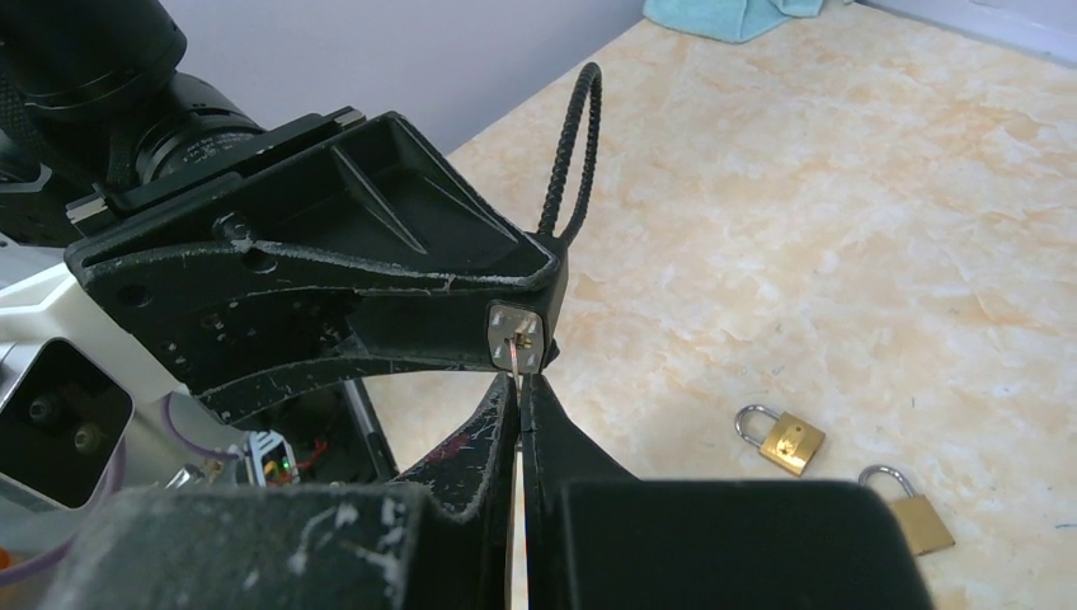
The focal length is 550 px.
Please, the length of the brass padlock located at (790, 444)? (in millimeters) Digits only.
59
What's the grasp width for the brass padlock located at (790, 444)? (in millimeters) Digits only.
36
